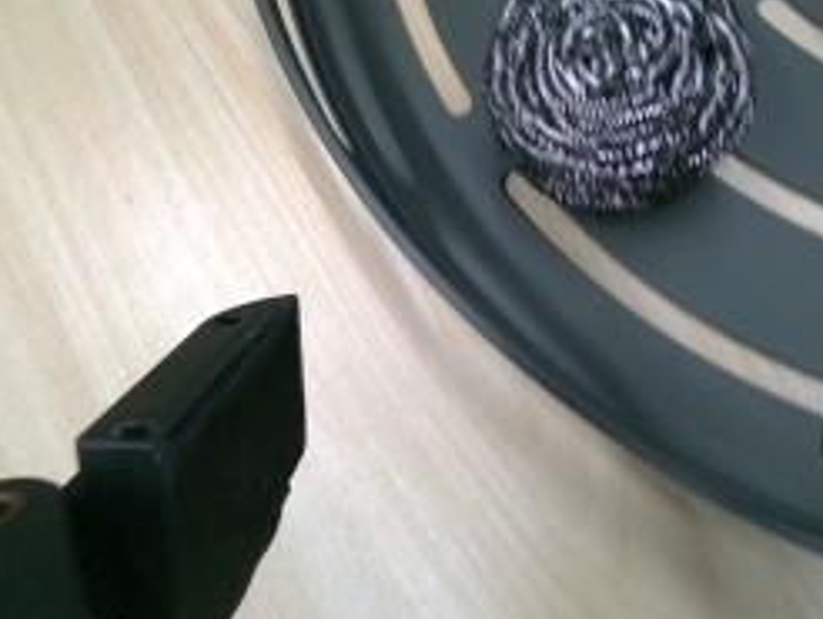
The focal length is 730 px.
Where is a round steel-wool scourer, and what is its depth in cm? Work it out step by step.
Position in the image: (620, 48)
Opposite edges: (495, 136), (735, 17)
Span in the image = √((735 - 495)² + (136 - 17)²) = 268 px
Physical span ≈ 5.6 cm
Depth = focal length × physical span / span in the image = 730 × 5.6 / 268 = 15.3 cm
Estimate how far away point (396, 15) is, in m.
0.203
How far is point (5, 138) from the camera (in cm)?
21.8
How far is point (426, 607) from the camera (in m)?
0.181
